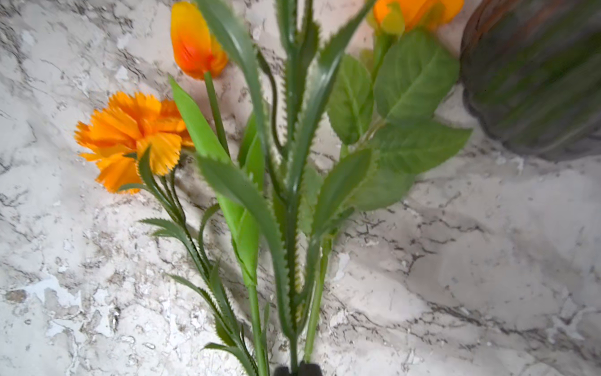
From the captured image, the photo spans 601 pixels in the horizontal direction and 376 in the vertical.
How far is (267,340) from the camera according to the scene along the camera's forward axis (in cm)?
18.3

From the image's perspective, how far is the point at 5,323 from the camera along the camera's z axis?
0.662ft

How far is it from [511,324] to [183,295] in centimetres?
19.9

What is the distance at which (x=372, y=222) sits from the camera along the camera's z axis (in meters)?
0.188

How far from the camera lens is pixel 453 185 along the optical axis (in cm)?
18.7

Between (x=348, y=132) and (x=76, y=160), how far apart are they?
0.634 feet

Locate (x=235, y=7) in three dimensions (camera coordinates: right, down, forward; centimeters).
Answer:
(-4.6, -11.5, 21.9)

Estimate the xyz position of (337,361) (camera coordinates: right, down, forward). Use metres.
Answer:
(0.022, 0.099, 0.178)

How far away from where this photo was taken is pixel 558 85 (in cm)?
13.4

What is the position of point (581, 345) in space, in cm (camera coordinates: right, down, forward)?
(15.5, 8.2, 16.7)

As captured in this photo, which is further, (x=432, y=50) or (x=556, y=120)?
(x=432, y=50)

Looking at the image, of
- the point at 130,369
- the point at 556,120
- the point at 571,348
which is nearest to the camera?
the point at 556,120

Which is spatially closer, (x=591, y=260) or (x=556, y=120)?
(x=556, y=120)

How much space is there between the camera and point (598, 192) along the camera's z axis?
17.8 centimetres

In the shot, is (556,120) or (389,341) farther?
(389,341)

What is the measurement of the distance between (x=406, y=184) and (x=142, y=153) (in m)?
0.149

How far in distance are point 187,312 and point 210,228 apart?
0.054 metres

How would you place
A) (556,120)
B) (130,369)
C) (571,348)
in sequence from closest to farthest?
(556,120) < (571,348) < (130,369)

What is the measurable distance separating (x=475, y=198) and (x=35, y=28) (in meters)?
0.332

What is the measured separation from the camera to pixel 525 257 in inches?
6.95

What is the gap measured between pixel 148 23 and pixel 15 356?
0.241 metres

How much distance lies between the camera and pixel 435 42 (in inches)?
6.81

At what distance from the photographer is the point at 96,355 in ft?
0.631
